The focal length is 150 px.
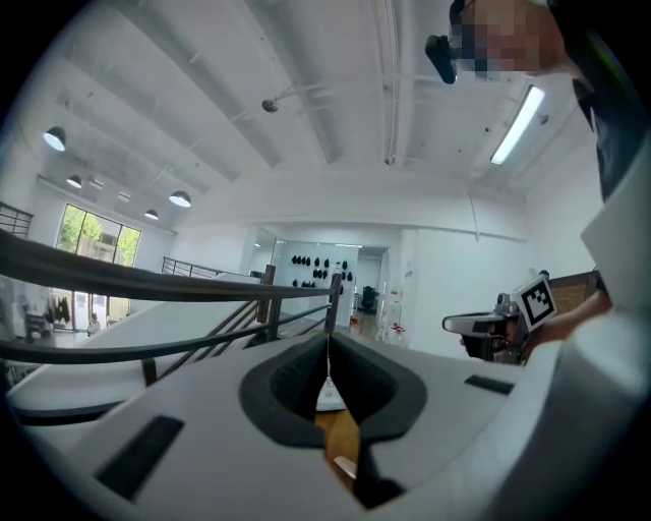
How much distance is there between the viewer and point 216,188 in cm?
391.6

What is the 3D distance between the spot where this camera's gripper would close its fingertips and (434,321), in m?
2.454

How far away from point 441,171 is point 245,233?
168.17 inches

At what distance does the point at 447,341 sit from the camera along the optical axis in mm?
1679

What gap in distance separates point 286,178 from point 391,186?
2194 mm

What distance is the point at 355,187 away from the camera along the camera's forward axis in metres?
2.582

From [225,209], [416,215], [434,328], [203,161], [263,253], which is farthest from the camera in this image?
[263,253]

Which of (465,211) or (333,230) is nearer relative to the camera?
(465,211)

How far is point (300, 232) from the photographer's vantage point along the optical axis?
4569mm

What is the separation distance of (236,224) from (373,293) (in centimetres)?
562.8

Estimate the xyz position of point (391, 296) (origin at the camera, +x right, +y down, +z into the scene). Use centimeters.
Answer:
(139.4, 85.7, 307.8)

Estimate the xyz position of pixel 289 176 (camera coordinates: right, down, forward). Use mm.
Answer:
(-811, -1779, 3113)

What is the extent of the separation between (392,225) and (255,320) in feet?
9.732

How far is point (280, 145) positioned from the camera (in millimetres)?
2709

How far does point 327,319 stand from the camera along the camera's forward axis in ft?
6.993

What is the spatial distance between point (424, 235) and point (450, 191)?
0.990 meters

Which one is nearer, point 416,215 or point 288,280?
point 416,215

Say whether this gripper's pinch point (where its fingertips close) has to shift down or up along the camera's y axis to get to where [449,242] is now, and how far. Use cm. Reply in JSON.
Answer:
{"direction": "up", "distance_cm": 27.0}

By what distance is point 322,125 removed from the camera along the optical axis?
2158mm

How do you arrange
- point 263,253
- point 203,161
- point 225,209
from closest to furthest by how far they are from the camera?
point 203,161 → point 225,209 → point 263,253

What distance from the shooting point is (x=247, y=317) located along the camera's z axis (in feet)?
7.962

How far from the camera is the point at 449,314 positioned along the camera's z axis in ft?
5.803

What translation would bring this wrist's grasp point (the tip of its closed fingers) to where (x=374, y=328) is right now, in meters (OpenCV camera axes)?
(1.365, 1.963, 3.862)

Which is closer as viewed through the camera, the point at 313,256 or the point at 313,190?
the point at 313,190

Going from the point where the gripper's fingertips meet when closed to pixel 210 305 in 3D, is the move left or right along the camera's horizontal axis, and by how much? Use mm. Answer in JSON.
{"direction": "left", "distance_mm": 1624}

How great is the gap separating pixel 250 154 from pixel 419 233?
3799mm

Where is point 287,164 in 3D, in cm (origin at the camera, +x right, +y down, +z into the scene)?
(-90.7, -217.0, 321.2)
